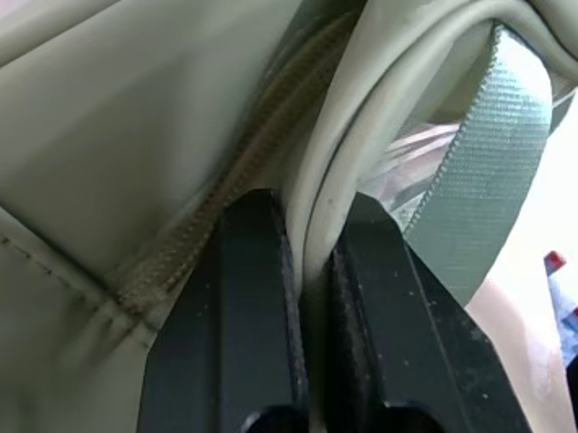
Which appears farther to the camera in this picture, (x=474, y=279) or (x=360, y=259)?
(x=474, y=279)

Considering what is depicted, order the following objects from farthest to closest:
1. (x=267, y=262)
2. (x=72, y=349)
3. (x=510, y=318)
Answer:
(x=510, y=318) → (x=72, y=349) → (x=267, y=262)

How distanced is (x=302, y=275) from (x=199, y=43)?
34 mm

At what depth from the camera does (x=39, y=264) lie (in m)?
0.089

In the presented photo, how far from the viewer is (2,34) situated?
0.084m

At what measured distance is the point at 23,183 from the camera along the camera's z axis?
0.085 metres

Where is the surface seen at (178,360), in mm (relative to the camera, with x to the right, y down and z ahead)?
(-11, 14, 63)

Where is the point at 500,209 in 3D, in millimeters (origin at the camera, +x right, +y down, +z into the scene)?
(33, -1, 105)

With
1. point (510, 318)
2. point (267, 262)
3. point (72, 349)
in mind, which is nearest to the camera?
point (267, 262)

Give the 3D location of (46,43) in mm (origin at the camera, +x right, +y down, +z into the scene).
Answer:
(-32, -23, 81)

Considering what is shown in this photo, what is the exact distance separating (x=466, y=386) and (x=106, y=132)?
0.055 metres

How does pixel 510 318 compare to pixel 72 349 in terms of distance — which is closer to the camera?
pixel 72 349

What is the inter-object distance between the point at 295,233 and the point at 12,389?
0.170 feet

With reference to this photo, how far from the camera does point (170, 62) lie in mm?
84

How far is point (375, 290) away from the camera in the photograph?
6.8 cm

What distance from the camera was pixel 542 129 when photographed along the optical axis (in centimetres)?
10.2

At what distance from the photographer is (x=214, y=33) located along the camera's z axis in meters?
0.085

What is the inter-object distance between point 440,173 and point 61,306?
0.058 metres

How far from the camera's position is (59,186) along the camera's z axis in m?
0.087

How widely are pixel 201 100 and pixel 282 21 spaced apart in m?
0.016

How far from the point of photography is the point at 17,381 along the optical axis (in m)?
0.094

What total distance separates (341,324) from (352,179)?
0.057ft

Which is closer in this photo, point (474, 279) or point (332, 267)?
point (332, 267)
